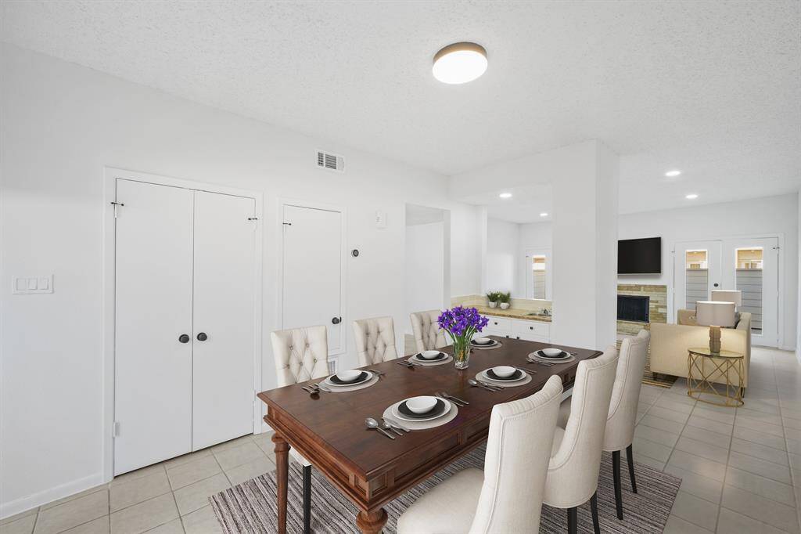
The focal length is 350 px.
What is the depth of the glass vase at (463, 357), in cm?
218.9
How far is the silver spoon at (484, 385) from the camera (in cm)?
190.5
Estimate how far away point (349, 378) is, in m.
1.93
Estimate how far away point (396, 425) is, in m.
1.42
